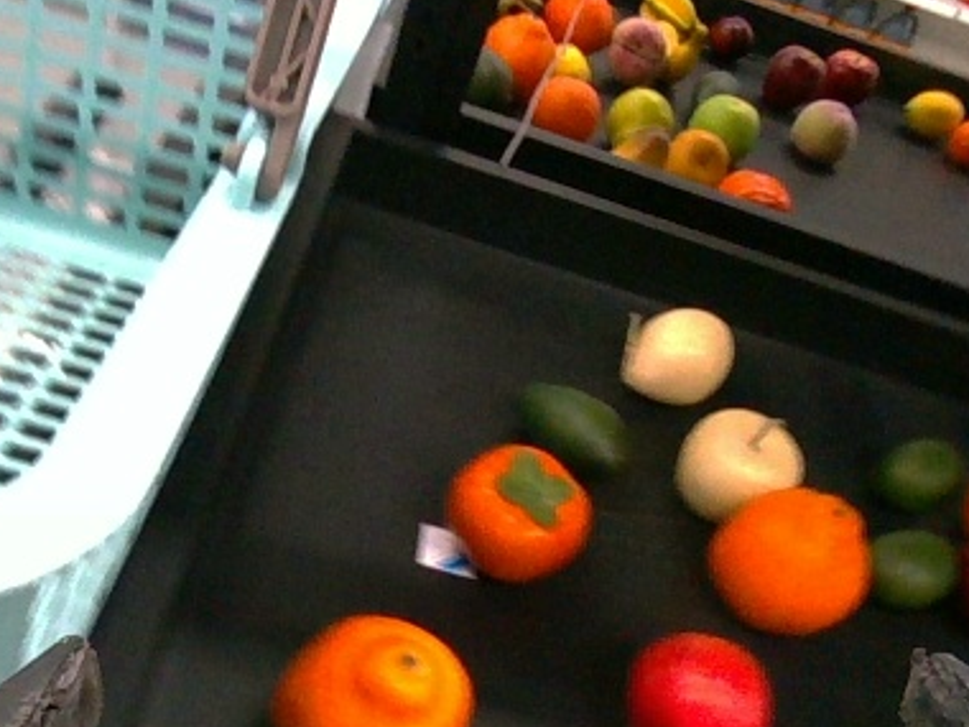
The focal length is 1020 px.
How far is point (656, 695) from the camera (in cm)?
55.0
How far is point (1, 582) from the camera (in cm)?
14.5
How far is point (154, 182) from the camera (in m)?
0.46
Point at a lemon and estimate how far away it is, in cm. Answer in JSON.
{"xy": [934, 110], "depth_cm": 153.2}
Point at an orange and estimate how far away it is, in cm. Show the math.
Pixel: (786, 557)
Edges: (707, 561), (868, 561)
Span in the image = 868 - 707 = 161 px
Real span: about 9.9 cm
Depth = focal length * real span / span in the image = 1020 * 9.9 / 161 = 62.7 cm
